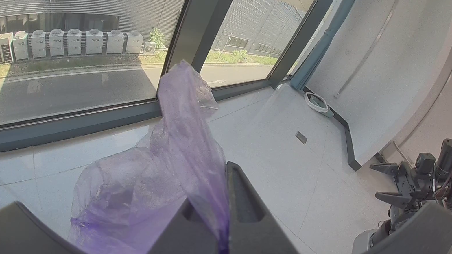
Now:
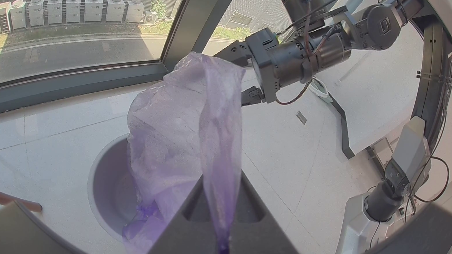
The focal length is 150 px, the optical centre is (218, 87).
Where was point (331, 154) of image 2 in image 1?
[337, 170]
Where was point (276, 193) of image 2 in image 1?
[278, 218]
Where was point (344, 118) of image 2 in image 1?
[348, 130]
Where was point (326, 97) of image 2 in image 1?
[326, 111]
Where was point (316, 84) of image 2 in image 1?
[315, 100]
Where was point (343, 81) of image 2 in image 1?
[342, 92]
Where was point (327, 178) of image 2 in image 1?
[333, 195]
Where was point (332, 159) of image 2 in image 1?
[338, 174]
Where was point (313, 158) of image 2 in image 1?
[316, 177]
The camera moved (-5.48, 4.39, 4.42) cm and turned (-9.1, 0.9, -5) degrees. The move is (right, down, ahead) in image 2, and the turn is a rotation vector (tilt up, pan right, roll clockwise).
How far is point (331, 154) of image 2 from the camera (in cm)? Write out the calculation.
Same point in image 1: (337, 170)
Lens distortion: too large to triangulate
Estimated depth ≈ 110.4 cm
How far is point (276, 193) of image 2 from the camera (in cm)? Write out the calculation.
Same point in image 1: (278, 218)
Lens distortion: too large to triangulate
Estimated depth ≈ 60.0 cm
